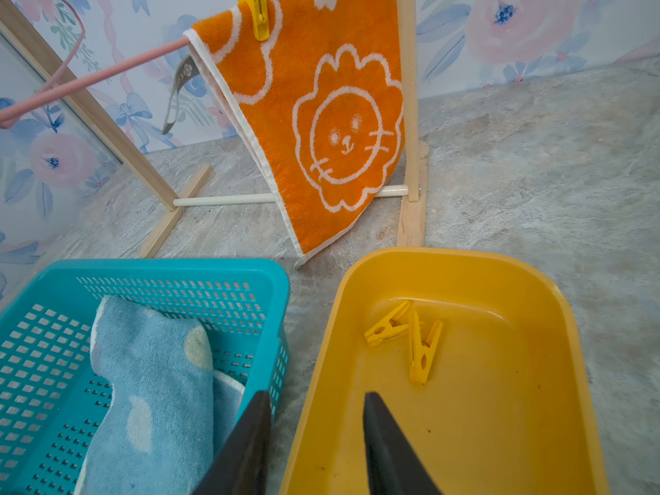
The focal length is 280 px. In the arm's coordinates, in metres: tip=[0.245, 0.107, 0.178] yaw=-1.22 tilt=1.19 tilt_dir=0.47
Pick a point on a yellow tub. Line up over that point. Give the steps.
Yellow tub: pixel (499, 427)
Going straight down, the gripper lands at: (387, 461)
Offset right in the picture ≈ 0.088 m
Offset up in the picture ≈ 0.019 m
Picture right, in the arm's axes = (cos(yaw), sin(yaw)) = (cos(-1.22), sin(-1.22)) = (0.344, -0.939)
Picture up, in the arm's axes = (-sin(yaw), cos(yaw)) = (0.939, 0.344)
Move = offset right × picture right + offset up × picture up = 0.088 × (0.344, -0.939) + 0.019 × (0.939, 0.344) = (0.048, -0.076) m
Target = tip + move = (0.245, 0.107) + (0.048, -0.076) = (0.293, 0.031) m
Distance to move = √(0.048² + (-0.076)²) = 0.090 m
Lined up before the move (within 0.02 m)? 0.090 ≥ 0.02, so no
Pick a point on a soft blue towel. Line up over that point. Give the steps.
Soft blue towel: pixel (158, 437)
Going straight down, the gripper lands at: (387, 461)
Offset right in the picture ≈ -0.179 m
Offset up in the picture ≈ 0.013 m
Picture right, in the arm's axes = (cos(yaw), sin(yaw)) = (cos(-1.22), sin(-1.22)) = (0.344, -0.939)
Picture up, in the arm's axes = (-sin(yaw), cos(yaw)) = (0.939, 0.344)
Move = offset right × picture right + offset up × picture up = -0.179 × (0.344, -0.939) + 0.013 × (0.939, 0.344) = (-0.049, 0.173) m
Target = tip + move = (0.245, 0.107) + (-0.049, 0.173) = (0.196, 0.280) m
Distance to move = √((-0.049)² + 0.173²) = 0.180 m
Lined up before the move (within 0.02 m)? 0.180 ≥ 0.02, so no
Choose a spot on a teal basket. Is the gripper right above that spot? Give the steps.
Teal basket: pixel (26, 394)
Going straight down, the gripper lands at: (387, 461)
Offset right in the picture ≈ -0.397 m
Offset up in the picture ≈ 0.060 m
Picture right, in the arm's axes = (cos(yaw), sin(yaw)) = (cos(-1.22), sin(-1.22)) = (0.344, -0.939)
Picture up, in the arm's axes = (-sin(yaw), cos(yaw)) = (0.939, 0.344)
Move = offset right × picture right + offset up × picture up = -0.397 × (0.344, -0.939) + 0.060 × (0.939, 0.344) = (-0.080, 0.393) m
Target = tip + move = (0.245, 0.107) + (-0.080, 0.393) = (0.165, 0.500) m
Distance to move = √((-0.080)² + 0.393²) = 0.401 m
Lined up (within 0.02 m)? 0.401 ≥ 0.02, so no
